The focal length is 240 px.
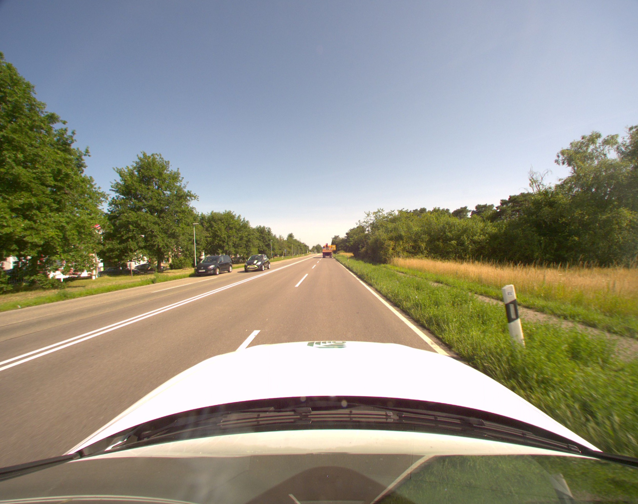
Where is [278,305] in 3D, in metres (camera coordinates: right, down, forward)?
(-1.30, 1.56, 6.84)

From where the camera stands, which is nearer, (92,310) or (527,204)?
(92,310)

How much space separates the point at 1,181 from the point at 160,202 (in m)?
14.6

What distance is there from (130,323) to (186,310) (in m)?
1.30

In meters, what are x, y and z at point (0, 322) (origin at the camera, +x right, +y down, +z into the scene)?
(-8.58, 1.89, 6.35)

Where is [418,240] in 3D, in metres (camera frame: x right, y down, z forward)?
(9.64, -1.01, 24.30)

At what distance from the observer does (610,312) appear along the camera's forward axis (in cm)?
494

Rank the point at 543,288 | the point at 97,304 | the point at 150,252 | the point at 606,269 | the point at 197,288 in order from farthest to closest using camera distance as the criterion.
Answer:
1. the point at 150,252
2. the point at 606,269
3. the point at 197,288
4. the point at 97,304
5. the point at 543,288

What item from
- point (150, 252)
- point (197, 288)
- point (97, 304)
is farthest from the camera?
point (150, 252)

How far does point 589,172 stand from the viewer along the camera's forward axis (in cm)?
1691

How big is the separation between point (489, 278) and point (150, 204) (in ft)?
99.6

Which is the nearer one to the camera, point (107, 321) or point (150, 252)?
point (107, 321)

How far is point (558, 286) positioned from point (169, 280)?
66.0 feet

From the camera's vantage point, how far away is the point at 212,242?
43.7 metres

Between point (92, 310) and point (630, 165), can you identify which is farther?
point (630, 165)

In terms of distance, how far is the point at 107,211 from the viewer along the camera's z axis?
86.0ft

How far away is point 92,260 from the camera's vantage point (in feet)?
52.1

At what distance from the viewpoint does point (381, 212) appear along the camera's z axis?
51.1 metres

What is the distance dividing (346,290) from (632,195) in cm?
2264

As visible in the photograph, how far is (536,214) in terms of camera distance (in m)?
18.5

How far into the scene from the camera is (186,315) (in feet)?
19.5

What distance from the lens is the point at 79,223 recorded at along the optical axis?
15.2 meters

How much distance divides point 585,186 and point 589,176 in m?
1.06
